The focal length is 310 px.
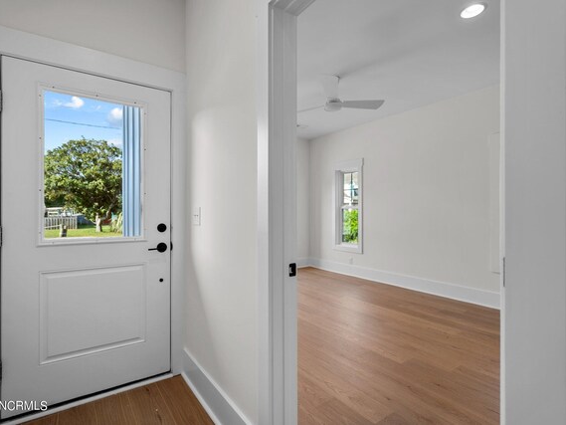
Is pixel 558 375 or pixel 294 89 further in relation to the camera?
pixel 294 89

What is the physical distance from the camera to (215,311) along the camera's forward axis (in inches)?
71.8

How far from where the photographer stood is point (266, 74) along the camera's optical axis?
1.31 metres

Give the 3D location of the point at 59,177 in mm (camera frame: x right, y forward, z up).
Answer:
(-1351, 1856, 210)

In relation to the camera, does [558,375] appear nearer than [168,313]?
Yes

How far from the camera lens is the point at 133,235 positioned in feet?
6.85

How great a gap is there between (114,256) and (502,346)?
2071mm

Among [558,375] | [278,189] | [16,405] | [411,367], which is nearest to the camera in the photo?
[558,375]

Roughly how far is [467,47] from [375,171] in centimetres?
251

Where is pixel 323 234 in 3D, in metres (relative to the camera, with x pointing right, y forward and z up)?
(0.81, 6.25, -0.44)

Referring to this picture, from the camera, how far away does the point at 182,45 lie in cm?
224

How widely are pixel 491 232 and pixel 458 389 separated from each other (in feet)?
7.59

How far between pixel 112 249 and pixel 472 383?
2.58m

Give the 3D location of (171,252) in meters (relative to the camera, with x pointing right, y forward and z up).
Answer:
(-0.79, 2.20, -0.28)

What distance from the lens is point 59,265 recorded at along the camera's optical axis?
6.07 feet

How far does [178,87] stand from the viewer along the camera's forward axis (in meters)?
2.20

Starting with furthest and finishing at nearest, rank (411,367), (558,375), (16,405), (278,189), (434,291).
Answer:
(434,291)
(411,367)
(16,405)
(278,189)
(558,375)

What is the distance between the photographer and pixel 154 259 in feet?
7.03

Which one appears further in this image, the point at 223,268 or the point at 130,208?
the point at 130,208

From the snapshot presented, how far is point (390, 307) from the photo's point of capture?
12.6 ft

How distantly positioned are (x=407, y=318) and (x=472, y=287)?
118 centimetres

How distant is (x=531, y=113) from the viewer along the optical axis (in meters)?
0.56

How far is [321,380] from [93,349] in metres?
1.52
